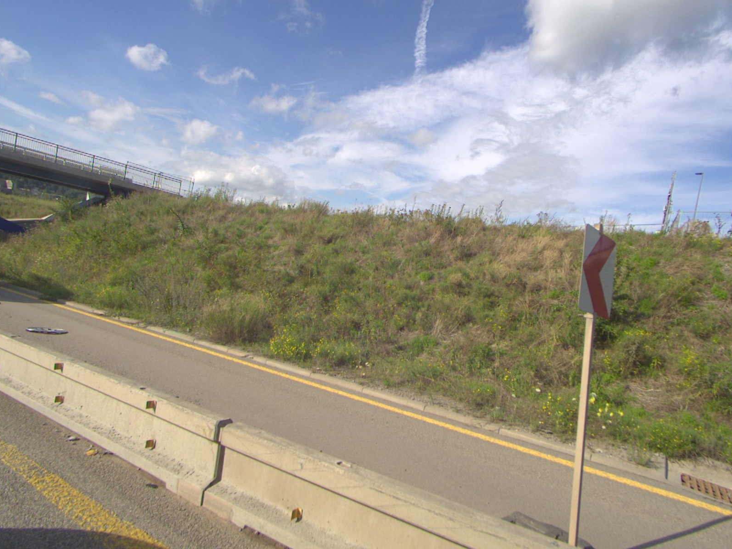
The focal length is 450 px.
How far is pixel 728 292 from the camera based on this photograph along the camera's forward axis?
9.01m

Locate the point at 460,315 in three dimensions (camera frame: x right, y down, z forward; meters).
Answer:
(2.05, 0.86, 9.69)

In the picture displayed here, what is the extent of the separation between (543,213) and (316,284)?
773 centimetres

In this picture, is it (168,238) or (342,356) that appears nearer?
(342,356)

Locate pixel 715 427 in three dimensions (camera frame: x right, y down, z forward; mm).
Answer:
(4850, 2032, 5912)

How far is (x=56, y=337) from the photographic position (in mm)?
7650

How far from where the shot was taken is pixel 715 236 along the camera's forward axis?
11229 millimetres

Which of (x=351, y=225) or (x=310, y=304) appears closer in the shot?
(x=310, y=304)

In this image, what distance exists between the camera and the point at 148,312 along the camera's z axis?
36.8ft

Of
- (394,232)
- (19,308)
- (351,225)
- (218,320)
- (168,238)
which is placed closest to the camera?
(218,320)

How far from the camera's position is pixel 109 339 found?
8067mm

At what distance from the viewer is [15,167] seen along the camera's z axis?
3601 cm

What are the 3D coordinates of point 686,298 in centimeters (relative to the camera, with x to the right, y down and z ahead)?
(680, 48, 916)

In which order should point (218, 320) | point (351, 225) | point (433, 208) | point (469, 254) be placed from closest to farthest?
point (218, 320) < point (469, 254) < point (433, 208) < point (351, 225)

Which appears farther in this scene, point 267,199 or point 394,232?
point 267,199

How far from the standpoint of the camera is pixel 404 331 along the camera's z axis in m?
10.5

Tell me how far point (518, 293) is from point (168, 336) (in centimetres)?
747

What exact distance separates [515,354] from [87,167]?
3942cm

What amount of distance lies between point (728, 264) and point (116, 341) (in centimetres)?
1293

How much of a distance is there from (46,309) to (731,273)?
15.6 metres

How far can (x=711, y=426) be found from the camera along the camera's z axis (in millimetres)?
5938

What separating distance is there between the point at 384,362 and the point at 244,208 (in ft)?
58.6

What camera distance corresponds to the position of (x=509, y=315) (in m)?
9.88
